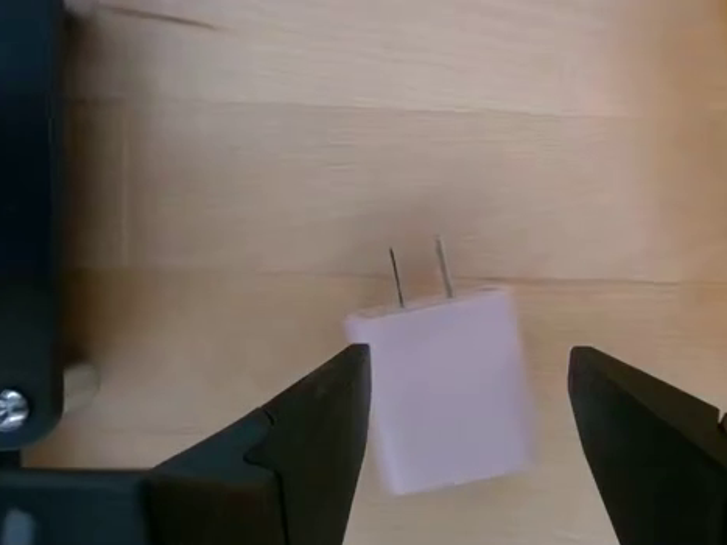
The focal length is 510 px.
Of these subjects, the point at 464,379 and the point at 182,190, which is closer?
the point at 464,379

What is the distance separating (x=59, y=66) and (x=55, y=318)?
0.059 m

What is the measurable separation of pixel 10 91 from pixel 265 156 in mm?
58

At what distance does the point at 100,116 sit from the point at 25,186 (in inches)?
1.29

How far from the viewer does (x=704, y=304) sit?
14.3 cm

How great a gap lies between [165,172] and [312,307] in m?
0.055

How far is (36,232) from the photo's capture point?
12.2 centimetres

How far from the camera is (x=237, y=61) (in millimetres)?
143

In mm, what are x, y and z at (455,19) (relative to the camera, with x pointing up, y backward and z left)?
(71, -140, -26)

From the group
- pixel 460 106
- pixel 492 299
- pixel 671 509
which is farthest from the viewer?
pixel 460 106

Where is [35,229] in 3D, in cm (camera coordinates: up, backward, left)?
(1.0, -12.2, 7.5)

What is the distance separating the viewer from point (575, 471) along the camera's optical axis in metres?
0.147

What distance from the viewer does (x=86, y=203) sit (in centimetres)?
14.6

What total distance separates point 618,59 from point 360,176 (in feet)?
0.270

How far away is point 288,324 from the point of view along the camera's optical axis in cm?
14.7

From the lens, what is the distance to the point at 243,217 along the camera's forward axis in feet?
0.476

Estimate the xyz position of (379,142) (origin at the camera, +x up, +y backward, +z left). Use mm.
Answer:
(37, -143, -5)

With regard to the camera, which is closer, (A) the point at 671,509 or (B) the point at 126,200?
(A) the point at 671,509

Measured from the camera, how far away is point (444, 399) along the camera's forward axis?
0.122 metres

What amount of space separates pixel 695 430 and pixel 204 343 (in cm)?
12.3

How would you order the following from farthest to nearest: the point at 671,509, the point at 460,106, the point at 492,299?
the point at 460,106 → the point at 492,299 → the point at 671,509

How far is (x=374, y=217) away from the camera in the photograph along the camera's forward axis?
14.4 centimetres

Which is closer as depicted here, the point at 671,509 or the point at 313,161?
the point at 671,509
